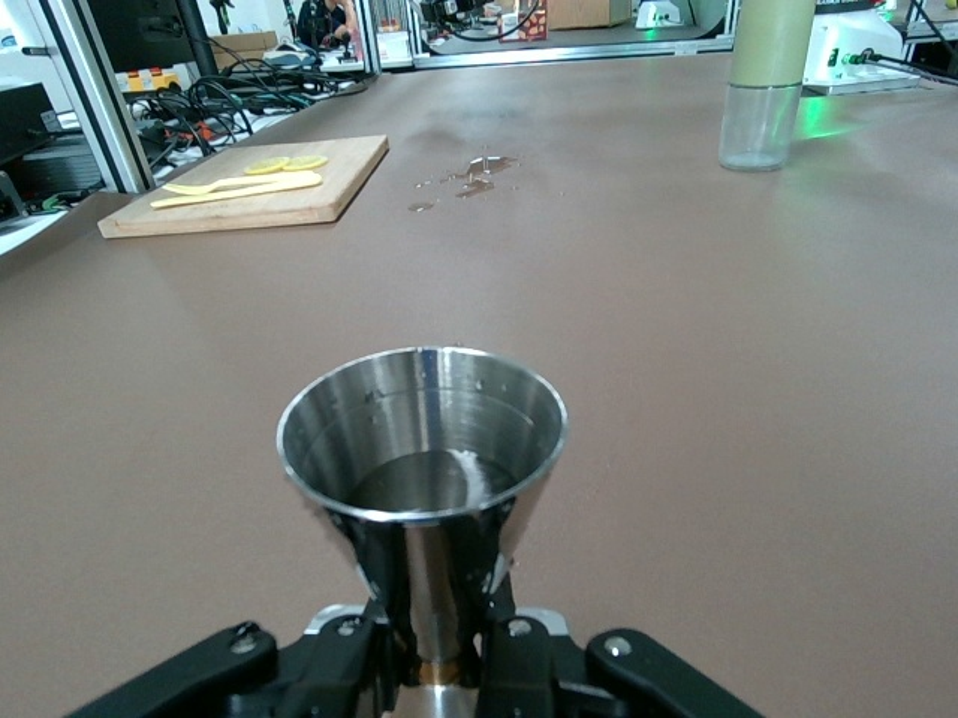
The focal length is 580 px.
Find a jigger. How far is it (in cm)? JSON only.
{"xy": [424, 449], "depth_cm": 12.6}
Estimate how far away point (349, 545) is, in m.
0.092
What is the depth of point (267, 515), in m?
0.242
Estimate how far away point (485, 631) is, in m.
0.121
